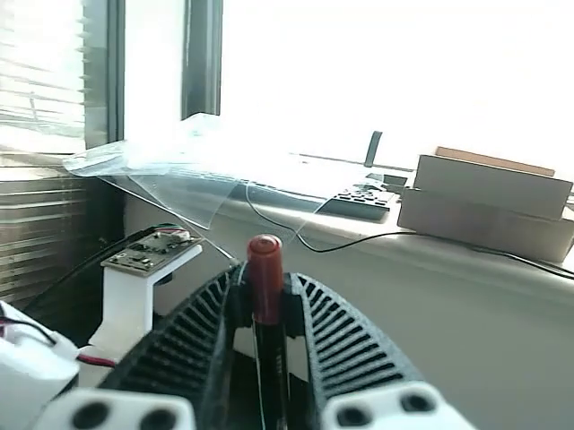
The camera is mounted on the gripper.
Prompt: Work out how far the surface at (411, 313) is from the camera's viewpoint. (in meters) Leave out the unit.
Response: 0.468

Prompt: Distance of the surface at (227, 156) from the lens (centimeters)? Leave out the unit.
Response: 64.6

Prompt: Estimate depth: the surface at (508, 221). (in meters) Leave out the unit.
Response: 0.430

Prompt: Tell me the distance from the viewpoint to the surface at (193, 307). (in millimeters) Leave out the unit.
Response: 107

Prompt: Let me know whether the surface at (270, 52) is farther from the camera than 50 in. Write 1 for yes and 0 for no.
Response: 0

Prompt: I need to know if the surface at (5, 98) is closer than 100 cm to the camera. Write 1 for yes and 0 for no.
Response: 1

